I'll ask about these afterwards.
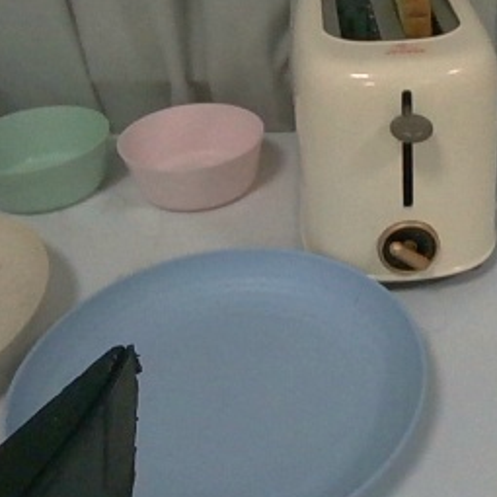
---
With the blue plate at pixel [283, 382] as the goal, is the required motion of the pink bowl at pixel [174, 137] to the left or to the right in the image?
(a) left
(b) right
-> b
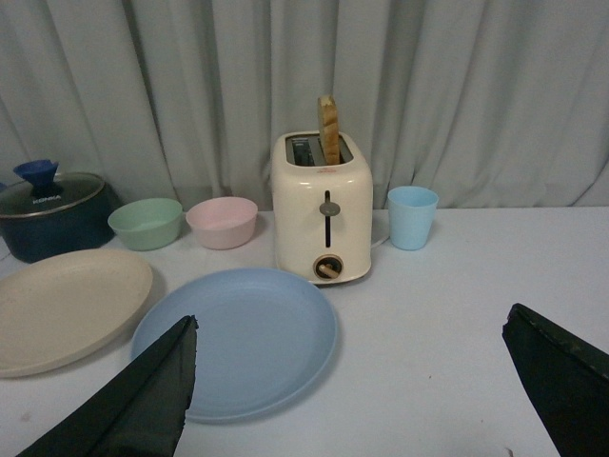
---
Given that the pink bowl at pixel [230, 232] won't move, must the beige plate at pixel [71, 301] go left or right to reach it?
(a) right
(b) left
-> a
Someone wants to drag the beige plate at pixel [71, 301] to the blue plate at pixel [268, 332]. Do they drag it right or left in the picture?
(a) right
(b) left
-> a
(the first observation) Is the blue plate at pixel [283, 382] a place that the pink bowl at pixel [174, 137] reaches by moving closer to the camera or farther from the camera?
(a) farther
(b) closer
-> b
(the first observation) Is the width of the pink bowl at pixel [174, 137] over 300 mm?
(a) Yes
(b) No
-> b
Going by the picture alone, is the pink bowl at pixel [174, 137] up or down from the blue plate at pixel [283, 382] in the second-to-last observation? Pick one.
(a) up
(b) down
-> a
